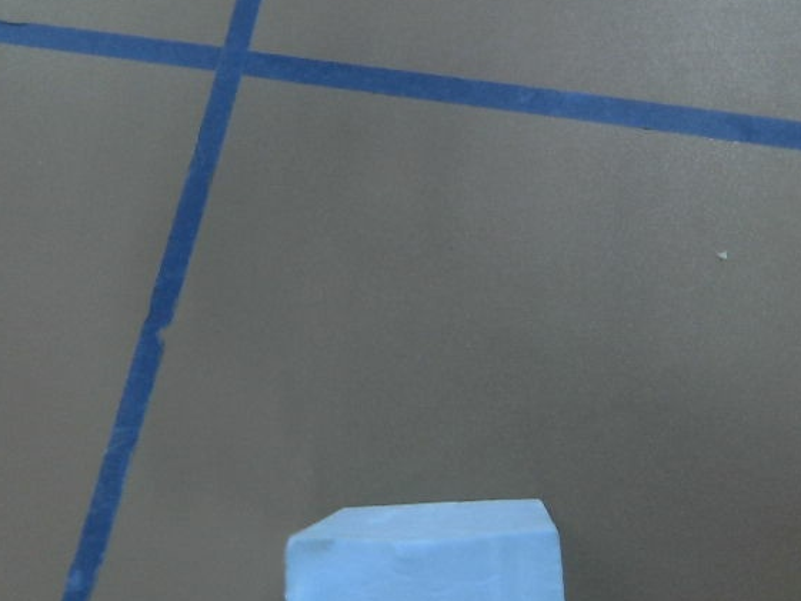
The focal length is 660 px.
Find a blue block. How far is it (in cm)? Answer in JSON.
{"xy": [473, 564], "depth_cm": 13.9}
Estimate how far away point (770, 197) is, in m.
0.214
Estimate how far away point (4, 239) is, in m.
0.239
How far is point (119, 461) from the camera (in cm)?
21.7
